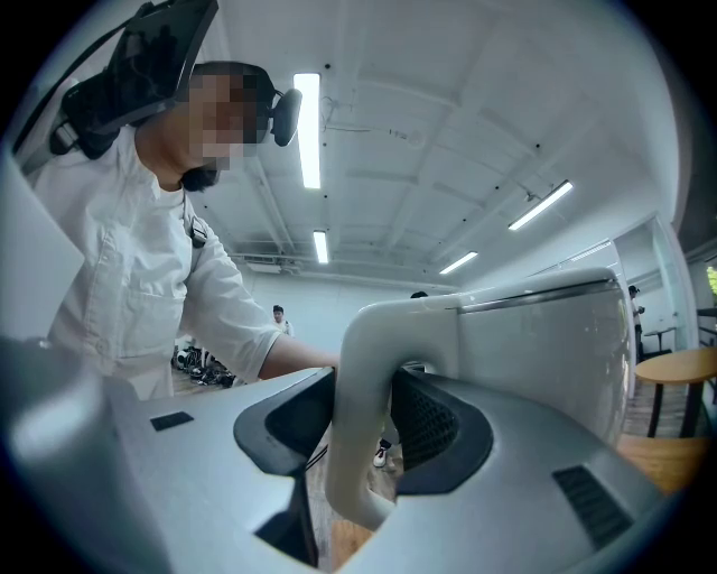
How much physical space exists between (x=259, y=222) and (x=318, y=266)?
195.3 cm

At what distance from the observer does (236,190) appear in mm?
2464

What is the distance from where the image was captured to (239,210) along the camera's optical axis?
2.985m

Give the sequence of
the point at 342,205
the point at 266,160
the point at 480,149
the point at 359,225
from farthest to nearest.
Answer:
the point at 359,225, the point at 342,205, the point at 266,160, the point at 480,149

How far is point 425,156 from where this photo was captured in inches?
84.25

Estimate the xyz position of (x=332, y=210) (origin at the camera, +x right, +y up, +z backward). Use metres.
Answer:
(-0.583, 1.592, -3.363)

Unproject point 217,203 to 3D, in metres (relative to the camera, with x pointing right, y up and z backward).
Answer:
(-2.953, 1.713, -2.700)

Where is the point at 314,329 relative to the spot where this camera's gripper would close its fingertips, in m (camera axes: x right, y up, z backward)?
(-1.238, -1.129, -4.348)

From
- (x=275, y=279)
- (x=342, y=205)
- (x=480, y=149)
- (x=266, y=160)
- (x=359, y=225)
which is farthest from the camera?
(x=275, y=279)

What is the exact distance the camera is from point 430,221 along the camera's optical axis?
3.615 metres

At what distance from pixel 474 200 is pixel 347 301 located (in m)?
3.907

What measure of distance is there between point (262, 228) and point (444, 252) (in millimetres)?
4721

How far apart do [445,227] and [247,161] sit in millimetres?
4181

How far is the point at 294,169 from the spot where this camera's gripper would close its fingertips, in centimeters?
322.2

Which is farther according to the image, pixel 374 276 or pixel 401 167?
pixel 374 276

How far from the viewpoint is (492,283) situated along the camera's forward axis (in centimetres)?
368.4

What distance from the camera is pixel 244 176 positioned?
6.703 ft

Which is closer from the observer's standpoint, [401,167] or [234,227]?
[401,167]

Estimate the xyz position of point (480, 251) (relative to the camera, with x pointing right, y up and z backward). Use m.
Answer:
(3.342, 0.949, -4.088)

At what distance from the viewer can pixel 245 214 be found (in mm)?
3133

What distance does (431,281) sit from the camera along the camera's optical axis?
16.101ft

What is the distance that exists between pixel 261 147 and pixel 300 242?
8.924 ft

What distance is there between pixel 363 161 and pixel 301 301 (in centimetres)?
372.3

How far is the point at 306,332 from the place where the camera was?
173.65 inches

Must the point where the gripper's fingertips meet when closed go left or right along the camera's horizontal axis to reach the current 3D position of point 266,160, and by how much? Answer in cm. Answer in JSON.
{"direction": "left", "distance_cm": 150.4}

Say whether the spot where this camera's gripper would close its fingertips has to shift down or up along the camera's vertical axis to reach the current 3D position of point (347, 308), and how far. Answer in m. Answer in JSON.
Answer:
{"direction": "down", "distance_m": 0.593}

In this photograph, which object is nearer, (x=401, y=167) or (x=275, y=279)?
(x=401, y=167)
